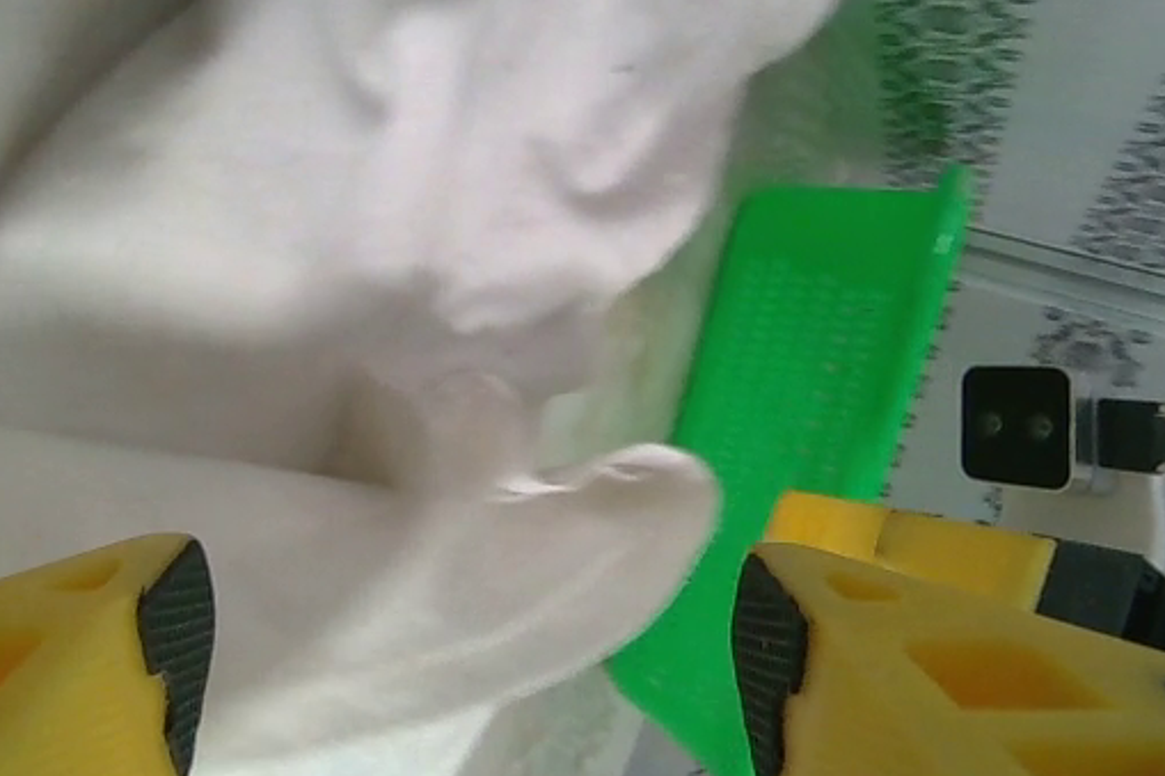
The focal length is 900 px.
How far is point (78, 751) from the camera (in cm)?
6.5
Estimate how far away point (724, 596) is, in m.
0.458
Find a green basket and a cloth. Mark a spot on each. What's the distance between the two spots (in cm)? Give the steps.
Green basket: at (834, 280), depth ≈ 42.5 cm
Cloth: at (268, 305), depth ≈ 18.5 cm
Difference in the image plane ≈ 21.5 cm
Depth difference = 42.5 − 18.5 = 24.0 cm
Distance = √(difference in the image plane² + depth difference²) = √(21.5² + 24.0²) = 32.2 cm
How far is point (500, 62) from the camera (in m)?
0.232
